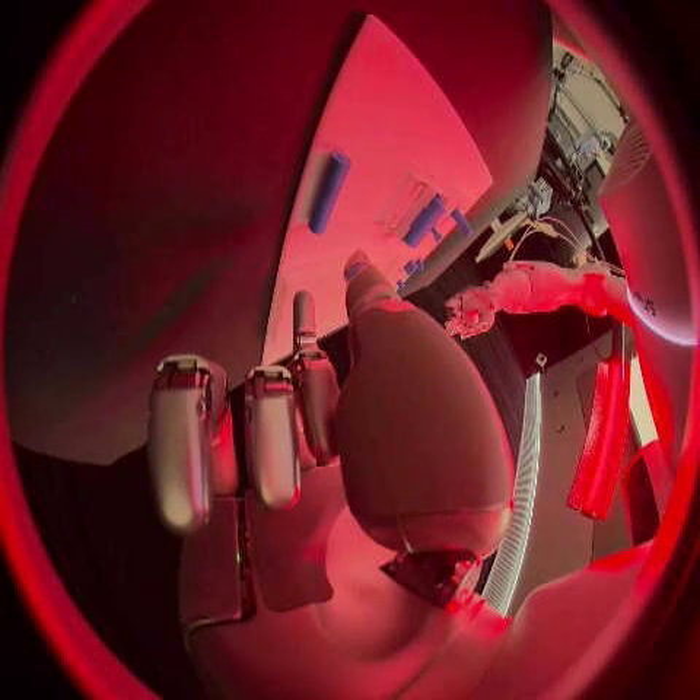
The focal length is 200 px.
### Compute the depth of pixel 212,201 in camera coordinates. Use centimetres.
8.4 cm

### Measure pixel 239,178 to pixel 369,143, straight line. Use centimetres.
9.2 cm

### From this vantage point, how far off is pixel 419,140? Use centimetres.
12.7 cm

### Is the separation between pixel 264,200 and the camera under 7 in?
yes

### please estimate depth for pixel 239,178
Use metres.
0.085 m

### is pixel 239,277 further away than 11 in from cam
no

